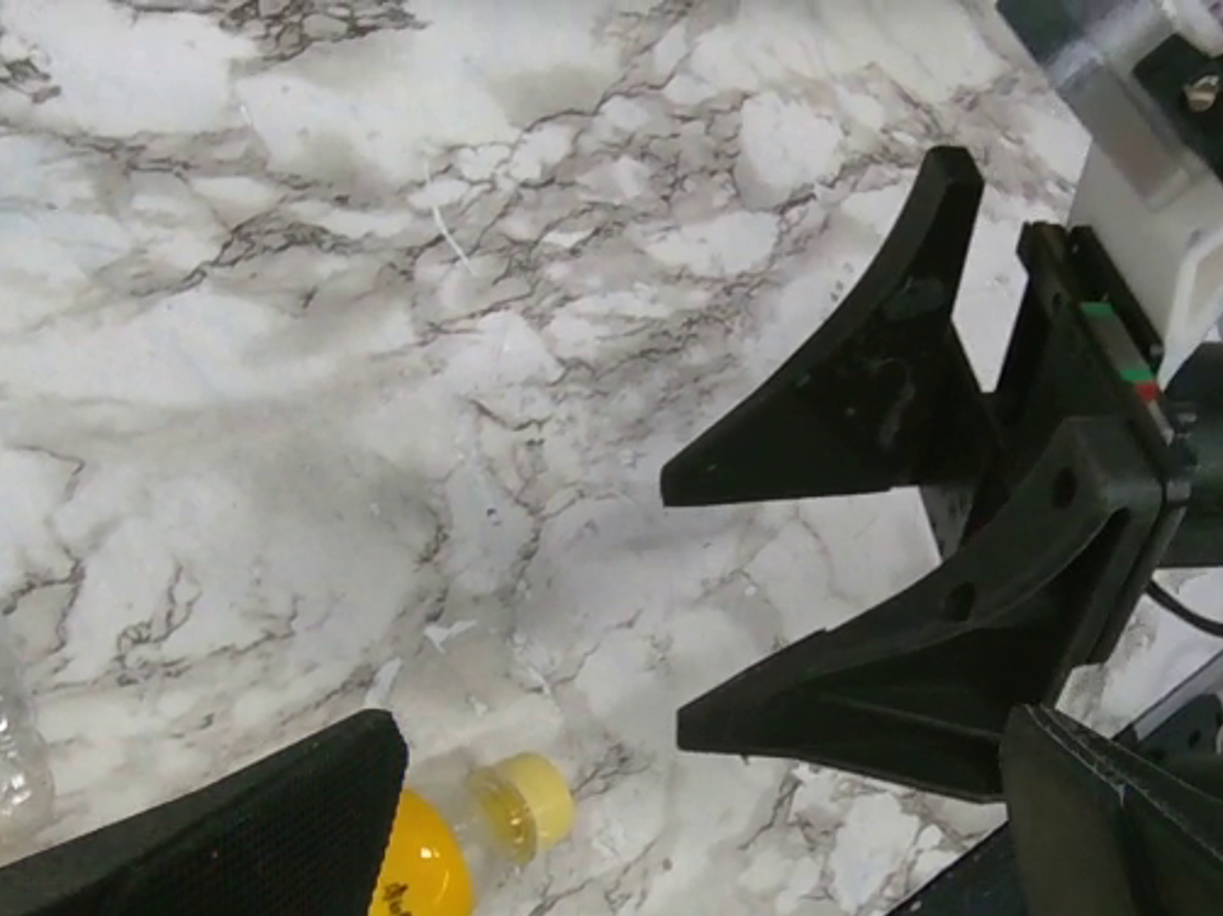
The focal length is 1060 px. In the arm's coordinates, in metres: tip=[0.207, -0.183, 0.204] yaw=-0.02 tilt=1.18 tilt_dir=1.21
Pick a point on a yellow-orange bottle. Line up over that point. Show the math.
Yellow-orange bottle: at (486, 822)
Spot straight below the gripper: (272, 759)
Gap right in the picture: about 0.055 m
Gap up in the picture: about -0.018 m
Picture right, in the arm's axes = (cos(yaw), sin(yaw)) = (cos(-0.02), sin(-0.02)) = (1.000, -0.020)
Picture up, in the arm's axes = (-sin(yaw), cos(yaw)) = (0.020, 1.000)
Move = gap right * picture right + gap up * picture up = 0.055 * (1.000, -0.020) + (-0.018) * (0.020, 1.000) = (0.055, -0.019) m
New position = tip + move = (0.207, -0.183) + (0.055, -0.019) = (0.262, -0.202) m
Length of the move = sqrt(0.055^2 + (-0.019)^2) = 0.058 m
Lined up before moving (within 0.02 m)? 0.058 >= 0.02, so no
